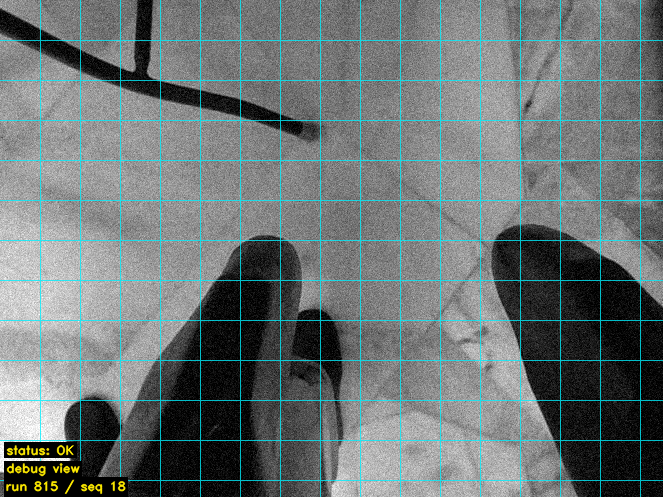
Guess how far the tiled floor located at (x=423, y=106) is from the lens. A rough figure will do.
approx. 666 mm
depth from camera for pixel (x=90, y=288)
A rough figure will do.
approx. 655 mm
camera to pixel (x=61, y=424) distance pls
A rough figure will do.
approx. 646 mm
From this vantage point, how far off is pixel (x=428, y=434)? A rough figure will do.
approx. 632 mm
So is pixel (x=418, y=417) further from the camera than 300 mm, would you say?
yes
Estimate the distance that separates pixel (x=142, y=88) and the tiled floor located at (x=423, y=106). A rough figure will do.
approx. 380 mm
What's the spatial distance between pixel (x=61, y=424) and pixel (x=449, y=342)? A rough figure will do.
approx. 551 mm
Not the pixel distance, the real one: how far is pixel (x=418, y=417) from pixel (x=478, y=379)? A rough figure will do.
approx. 96 mm
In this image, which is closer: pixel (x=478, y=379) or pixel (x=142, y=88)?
pixel (x=142, y=88)
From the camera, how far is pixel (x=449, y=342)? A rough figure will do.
approx. 639 mm
